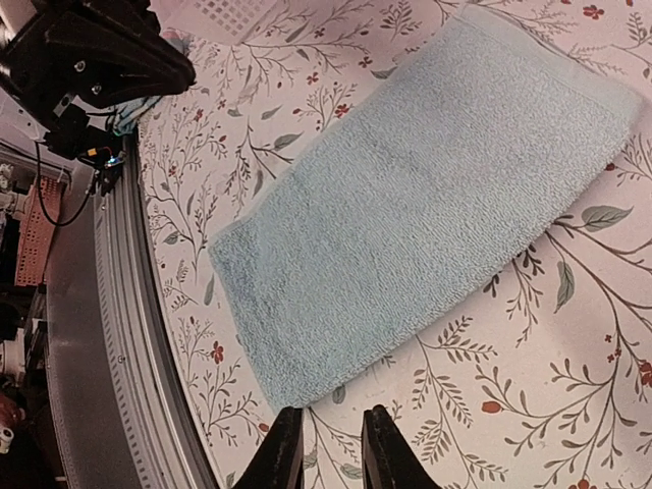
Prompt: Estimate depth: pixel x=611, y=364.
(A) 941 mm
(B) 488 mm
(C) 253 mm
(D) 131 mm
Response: (D) 131 mm

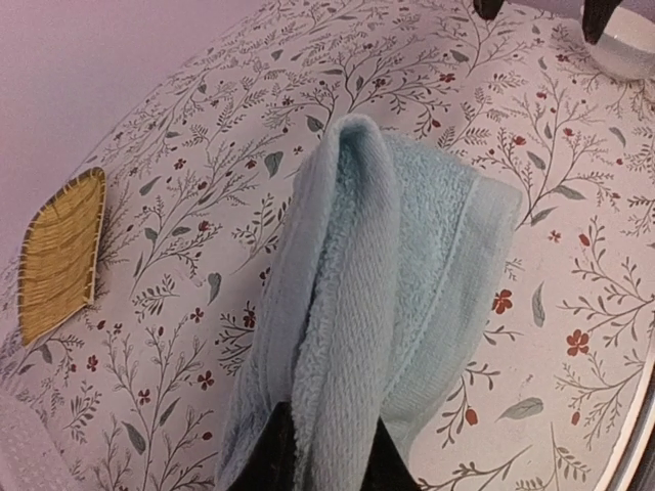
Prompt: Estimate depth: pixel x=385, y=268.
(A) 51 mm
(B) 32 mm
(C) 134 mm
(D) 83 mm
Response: (D) 83 mm

